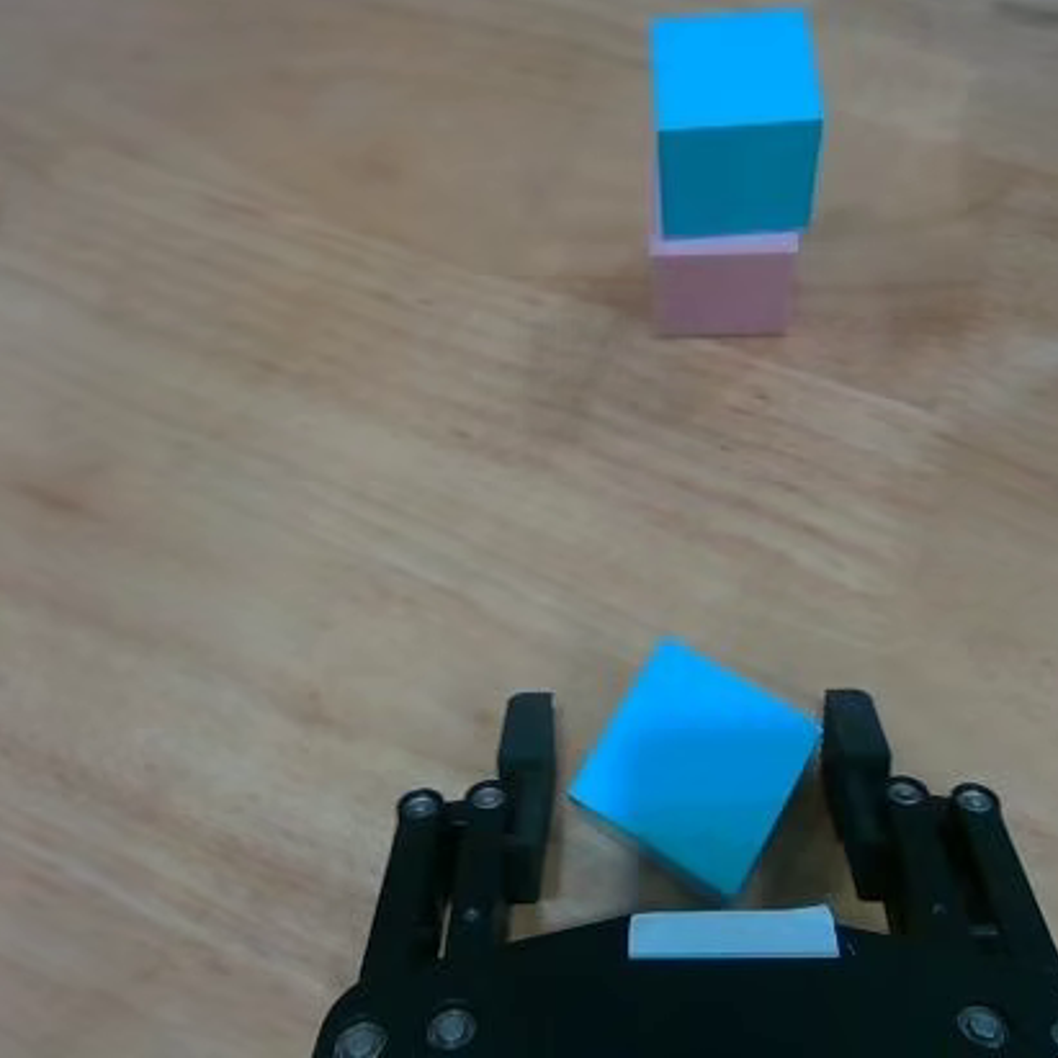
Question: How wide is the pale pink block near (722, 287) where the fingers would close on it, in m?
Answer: 0.029 m

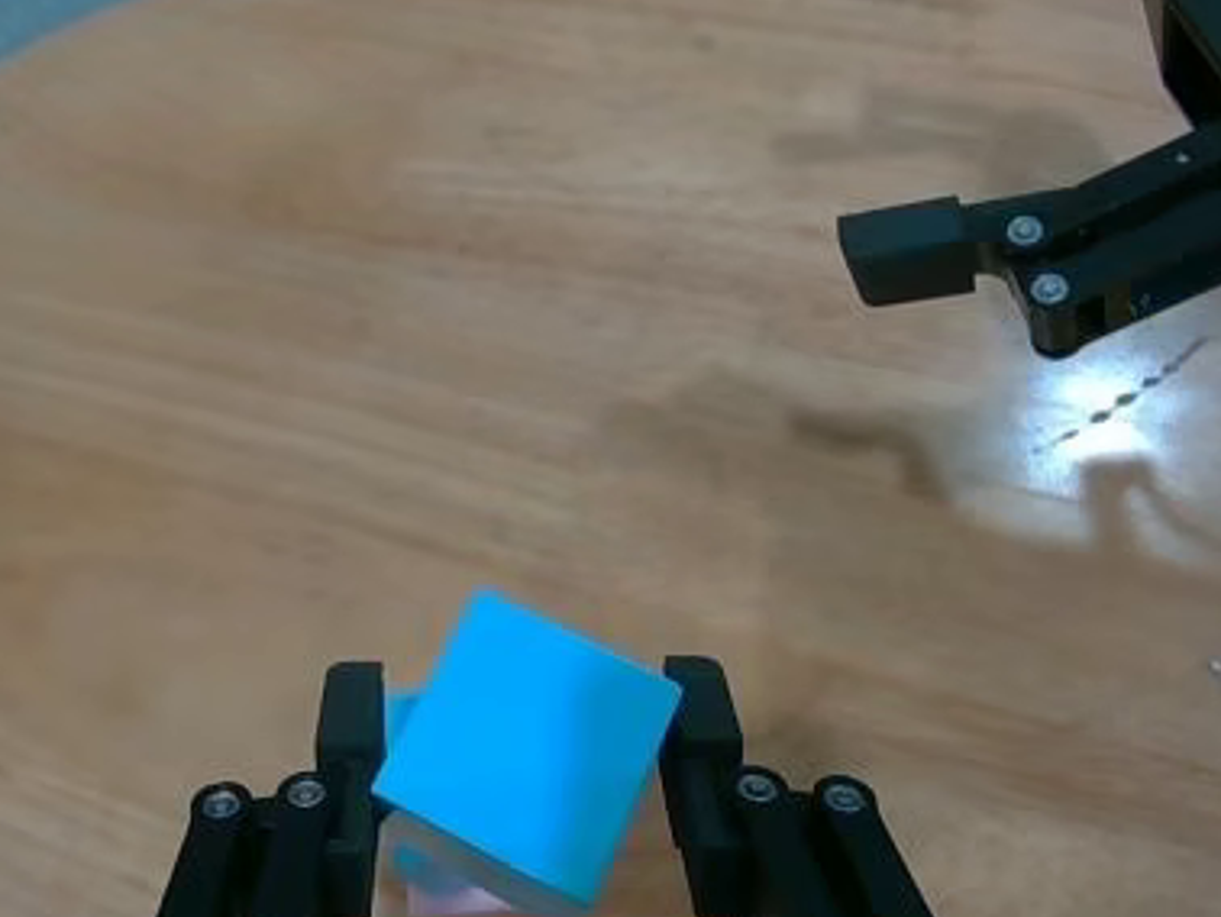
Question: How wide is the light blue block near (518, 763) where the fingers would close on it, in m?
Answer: 0.028 m

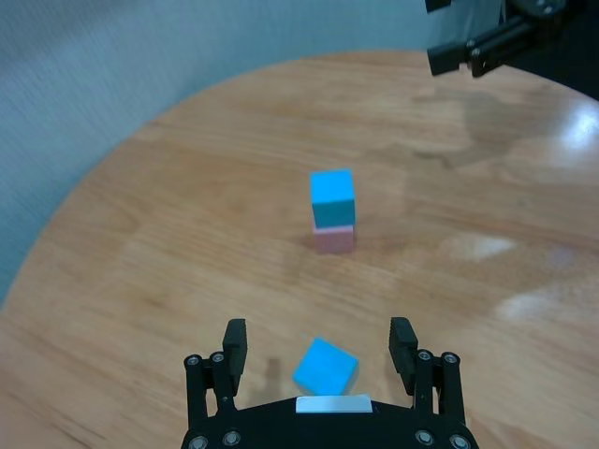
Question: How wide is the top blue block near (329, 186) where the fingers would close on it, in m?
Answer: 0.029 m

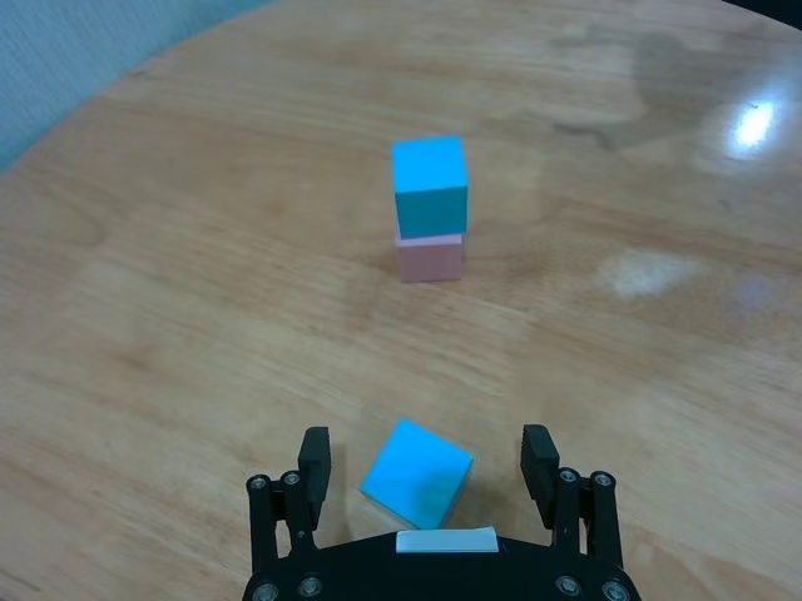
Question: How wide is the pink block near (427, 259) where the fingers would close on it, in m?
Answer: 0.030 m

